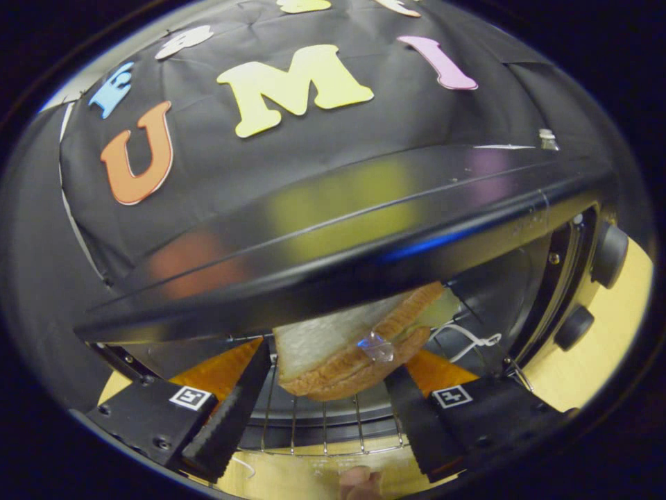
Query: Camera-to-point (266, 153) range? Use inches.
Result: roughly 17.7 inches
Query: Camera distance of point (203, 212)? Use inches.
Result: roughly 18.6 inches
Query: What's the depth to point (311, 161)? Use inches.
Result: roughly 18.0 inches
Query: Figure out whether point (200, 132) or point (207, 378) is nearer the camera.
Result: point (207, 378)
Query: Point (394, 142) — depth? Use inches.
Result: roughly 17.6 inches
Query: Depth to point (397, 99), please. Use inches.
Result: roughly 16.4 inches
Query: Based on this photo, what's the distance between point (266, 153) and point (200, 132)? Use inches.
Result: roughly 8.0 inches
